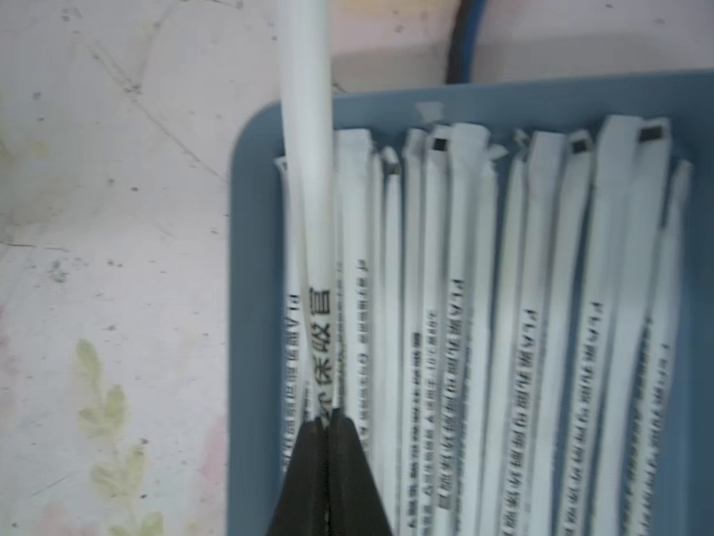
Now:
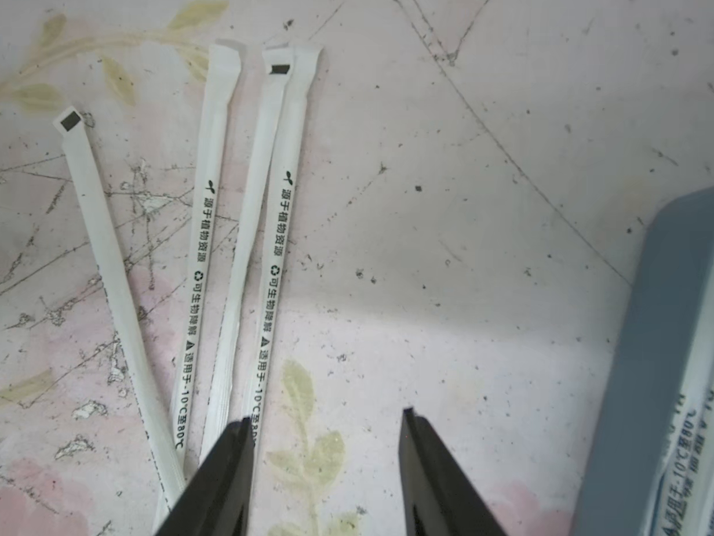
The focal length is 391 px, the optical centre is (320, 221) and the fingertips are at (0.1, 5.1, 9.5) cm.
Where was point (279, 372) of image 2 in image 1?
[75, 350]
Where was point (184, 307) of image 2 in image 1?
[11, 317]
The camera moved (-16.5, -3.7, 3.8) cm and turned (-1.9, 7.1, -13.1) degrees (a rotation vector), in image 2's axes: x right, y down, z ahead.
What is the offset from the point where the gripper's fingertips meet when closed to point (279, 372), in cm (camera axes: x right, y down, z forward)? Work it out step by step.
Same point in image 1: (75, 350)
Lens distortion: small
Without the rotation = (75, 350) rotated by (1.9, -7.1, 13.1) degrees = (-20, 278)
Disparity in x = -20 - 279 = -299 px
Pixels from centre = -20 - 320 = -340 px
Depth = (focal length * move right - pixels from centre * move ahead) / disparity = (391 * (-16.5) - (-340) * 3.8) / (-299) = (-6451.5 - (-1292)) / (-299) = -5159.5 / (-299) = 17.3 cm
Right of the camera: about -1.8 cm
Down from the camera: about 6.2 cm
From the fingertips = (right, down, depth) - fingertips = (-1.8, 6.2, 17.3) - (0.1, 5.1, 9.5) = (-1.9, 1.1, 7.8) cm
Between the fingers? no
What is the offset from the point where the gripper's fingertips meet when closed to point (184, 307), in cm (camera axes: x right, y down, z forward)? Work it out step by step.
Same point in image 1: (11, 317)
Lens distortion: small
Without the rotation = (11, 317) rotated by (1.9, -7.1, 13.1) degrees = (-89, 228)
Disparity in x = -89 - 184 = -273 px
Pixels from centre = -89 - 320 = -409 px
Depth = (focal length * move right - pixels from centre * move ahead) / disparity = (391 * (-16.5) - (-409) * 3.8) / (-273) = (-6451.5 - (-1554.2)) / (-273) = -4897.3 / (-273) = 17.9 cm
Right of the camera: about -6.3 cm
Down from the camera: about 3.7 cm
From the fingertips = (right, down, depth) - fingertips = (-6.3, 3.7, 17.9) - (0.1, 5.1, 9.5) = (-6.4, -1.4, 8.4) cm
Between the fingers? no
